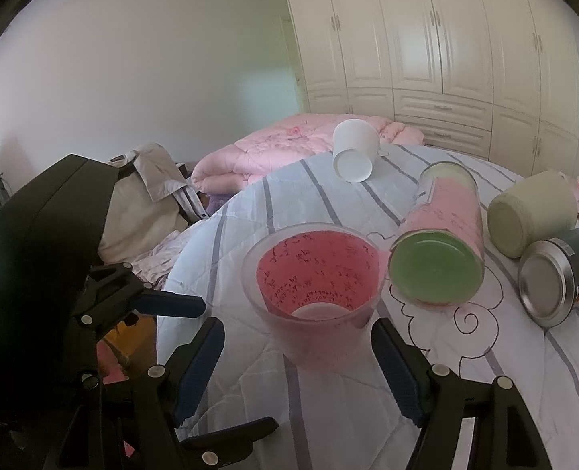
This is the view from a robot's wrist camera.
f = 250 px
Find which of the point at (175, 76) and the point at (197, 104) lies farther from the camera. the point at (197, 104)
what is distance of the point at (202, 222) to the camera 795 millimetres
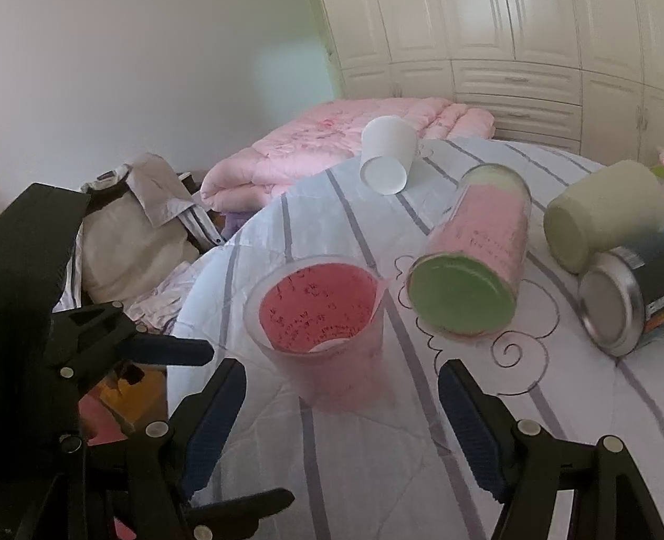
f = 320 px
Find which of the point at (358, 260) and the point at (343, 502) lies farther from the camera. the point at (358, 260)
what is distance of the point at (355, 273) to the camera 168 millimetres
